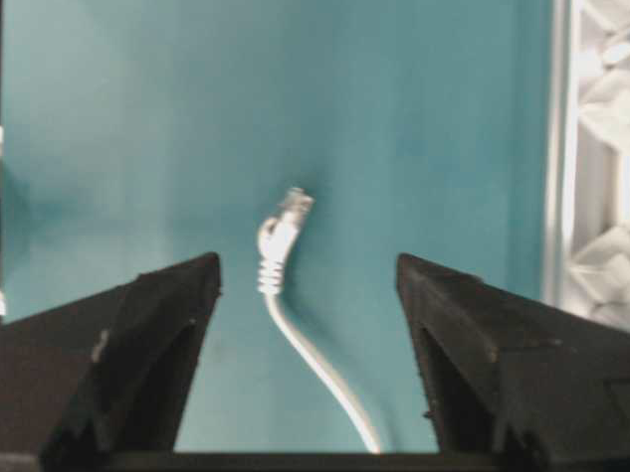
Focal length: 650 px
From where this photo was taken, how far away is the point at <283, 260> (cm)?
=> 23.1 centimetres.
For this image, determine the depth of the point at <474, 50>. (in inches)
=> 8.9 inches.
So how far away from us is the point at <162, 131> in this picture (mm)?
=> 240 millimetres.
